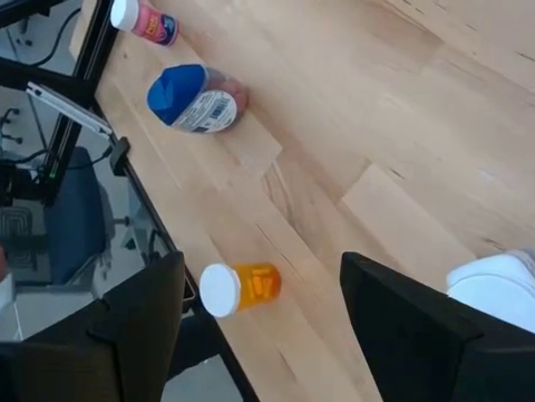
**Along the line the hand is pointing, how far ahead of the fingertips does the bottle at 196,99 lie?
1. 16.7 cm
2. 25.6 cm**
2.

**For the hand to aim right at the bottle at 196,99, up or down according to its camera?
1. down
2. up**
2.

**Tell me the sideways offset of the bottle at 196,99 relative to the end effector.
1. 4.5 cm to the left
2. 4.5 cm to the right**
1.

